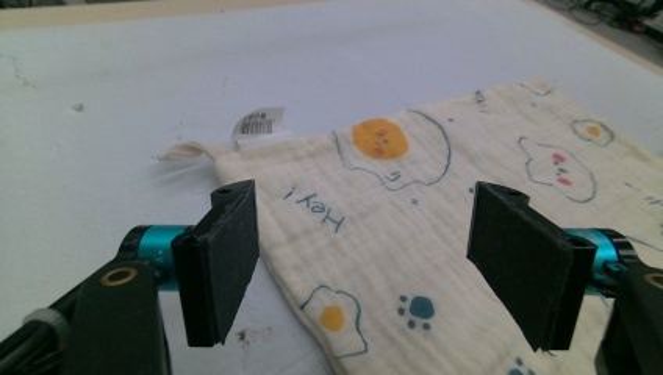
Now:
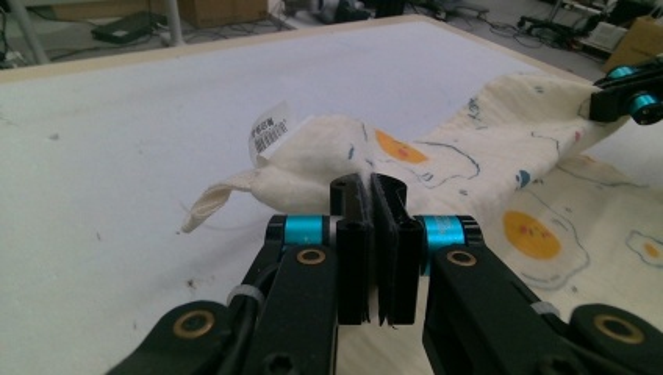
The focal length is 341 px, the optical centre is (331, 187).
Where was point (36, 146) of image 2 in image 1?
[57, 118]
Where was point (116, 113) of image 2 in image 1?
[151, 81]
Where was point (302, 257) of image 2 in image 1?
on the gripper
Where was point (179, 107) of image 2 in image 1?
[224, 79]
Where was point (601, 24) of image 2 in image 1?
out of view
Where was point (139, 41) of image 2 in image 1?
out of view
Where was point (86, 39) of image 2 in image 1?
out of view
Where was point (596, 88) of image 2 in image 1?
moved
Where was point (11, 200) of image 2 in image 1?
[26, 194]
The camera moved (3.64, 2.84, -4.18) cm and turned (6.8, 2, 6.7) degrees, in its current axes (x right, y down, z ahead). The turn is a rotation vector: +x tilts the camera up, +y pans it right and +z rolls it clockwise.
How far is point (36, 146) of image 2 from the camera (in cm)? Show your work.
In image 1: (57, 118)
Lens distortion: small
With the camera's turn undone = (57, 118) rotated by (-6.8, -2, -6.7) degrees = (36, 191)
Shift in y = 191 - 146 = 45 px
Pixels from centre = 191 - 187 = 4 px
Depth = (focal length * move down - pixels from centre * move ahead) / shift = (341 * 2.84 - 4 * (-4.18)) / 45 = (968.44 - (-16.72)) / 45 = 985.16 / 45 = 21.9 cm
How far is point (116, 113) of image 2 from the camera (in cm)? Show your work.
In image 1: (151, 81)
Lens distortion: small
With the camera's turn undone = (151, 81) rotated by (-6.8, -2, -6.7) degrees = (132, 144)
Shift in y = 144 - 113 = 31 px
Pixels from centre = 144 - 187 = -43 px
Depth = (focal length * move down - pixels from centre * move ahead) / shift = (341 * 2.84 - (-43) * (-4.18)) / 31 = (968.44 - 179.74) / 31 = 788.7 / 31 = 25.4 cm
